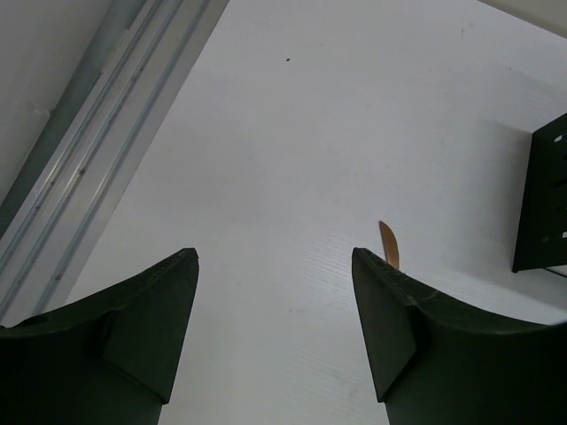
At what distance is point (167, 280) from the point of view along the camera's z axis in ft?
0.370

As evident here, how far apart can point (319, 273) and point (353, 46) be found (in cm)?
28.5

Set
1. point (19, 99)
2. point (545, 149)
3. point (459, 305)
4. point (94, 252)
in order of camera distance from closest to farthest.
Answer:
point (459, 305)
point (94, 252)
point (19, 99)
point (545, 149)

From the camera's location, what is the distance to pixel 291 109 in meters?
0.394

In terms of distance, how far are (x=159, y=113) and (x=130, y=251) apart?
15.6 centimetres

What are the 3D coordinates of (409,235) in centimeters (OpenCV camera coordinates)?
(13.5, 2.0, 37.7)

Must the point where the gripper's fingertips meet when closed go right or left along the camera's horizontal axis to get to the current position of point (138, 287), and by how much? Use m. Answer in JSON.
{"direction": "left", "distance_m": 0.036}

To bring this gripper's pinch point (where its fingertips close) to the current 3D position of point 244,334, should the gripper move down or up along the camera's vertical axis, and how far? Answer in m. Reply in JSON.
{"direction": "down", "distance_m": 0.094}

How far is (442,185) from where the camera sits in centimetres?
39.8

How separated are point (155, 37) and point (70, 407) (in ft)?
1.456

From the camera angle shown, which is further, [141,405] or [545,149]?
[545,149]

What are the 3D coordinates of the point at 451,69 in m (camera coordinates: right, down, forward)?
(0.213, -0.190, 0.442)

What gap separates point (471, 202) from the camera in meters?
0.398

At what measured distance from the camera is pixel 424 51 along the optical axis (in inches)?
17.44

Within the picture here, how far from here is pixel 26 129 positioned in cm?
37.7

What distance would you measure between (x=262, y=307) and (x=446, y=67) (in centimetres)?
37.7

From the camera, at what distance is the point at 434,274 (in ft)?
1.212

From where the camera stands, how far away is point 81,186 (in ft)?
1.180

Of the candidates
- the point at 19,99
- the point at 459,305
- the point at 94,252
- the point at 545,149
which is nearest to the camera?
the point at 459,305

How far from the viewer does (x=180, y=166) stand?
0.360 metres

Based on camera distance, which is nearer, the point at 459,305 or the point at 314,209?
the point at 459,305

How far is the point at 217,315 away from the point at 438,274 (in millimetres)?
235

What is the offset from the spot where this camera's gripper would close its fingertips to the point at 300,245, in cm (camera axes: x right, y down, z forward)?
(2.1, 1.3, 20.7)

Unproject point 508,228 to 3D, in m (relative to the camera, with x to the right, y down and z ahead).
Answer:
(0.257, 0.013, 0.396)

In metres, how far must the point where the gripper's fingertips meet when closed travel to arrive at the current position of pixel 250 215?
0.210

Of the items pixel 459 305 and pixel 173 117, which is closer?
pixel 459 305

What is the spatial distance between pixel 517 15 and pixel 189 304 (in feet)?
1.940
